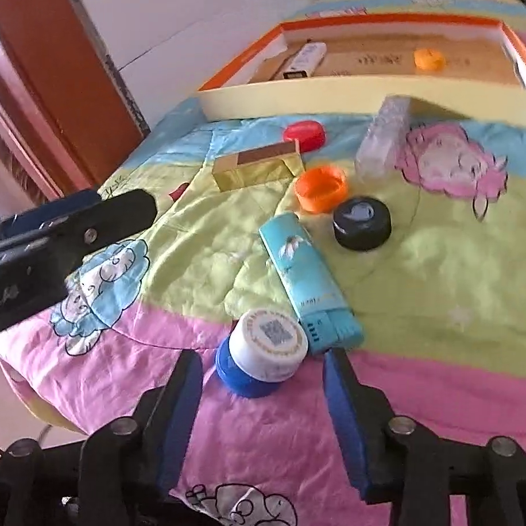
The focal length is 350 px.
Prompt: Explaining to a person looking back at the camera: is the black round lid on their left or right relative to the white-capped blue jar?
A) right B) left
Response: B) left

Prompt: If the white-capped blue jar and the black round lid traded places in a tray, with the white-capped blue jar moving to where the black round lid is, which way in the image would the white-capped blue jar move, left or right?
A) right B) left
Response: A) right

Prompt: First claim: the white-capped blue jar is closer to the camera than the orange cap at (321, 188). Second claim: the orange cap at (321, 188) is closer to the camera than the white-capped blue jar. Which should be accepted, the first claim or the second claim?
A) the second claim B) the first claim
Response: B) the first claim

